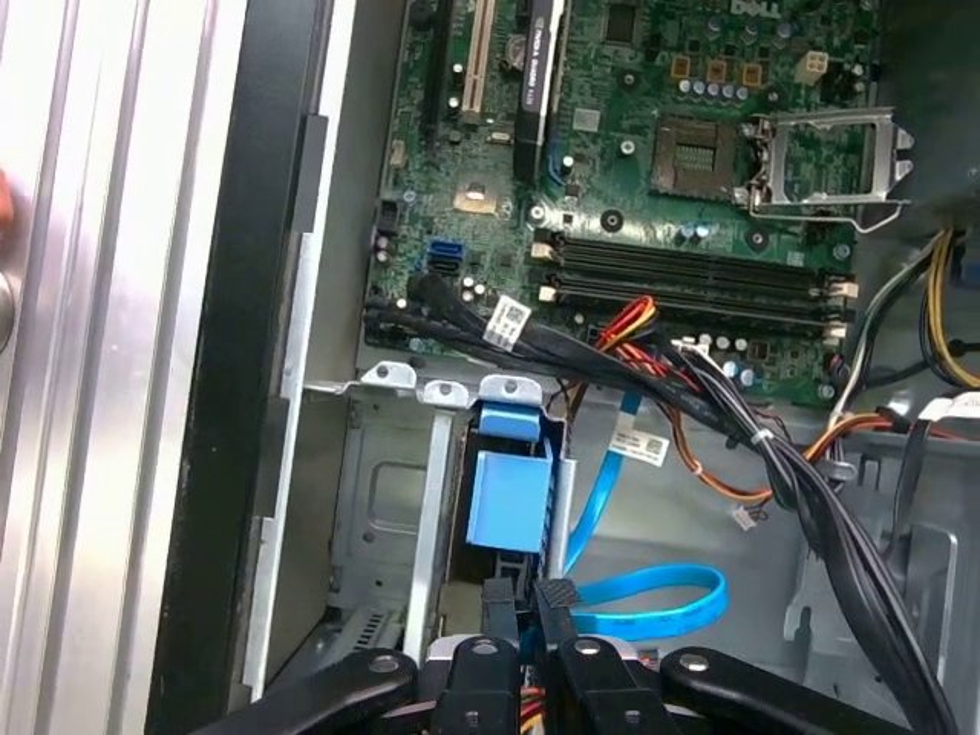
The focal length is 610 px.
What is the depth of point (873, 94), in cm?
31.4
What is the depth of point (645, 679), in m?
0.11
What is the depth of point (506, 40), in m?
0.31
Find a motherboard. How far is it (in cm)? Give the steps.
Location: (597, 153)
Edges: (391, 137), (852, 205)
Size in the image = sqrt((852 - 391)**2 + (205 - 137)**2) = 466 px
Physical size ~ 23.0 cm
Distance from the camera = focal length * physical size / size in the image = 610 * 23.0 / 466 = 30.1 cm
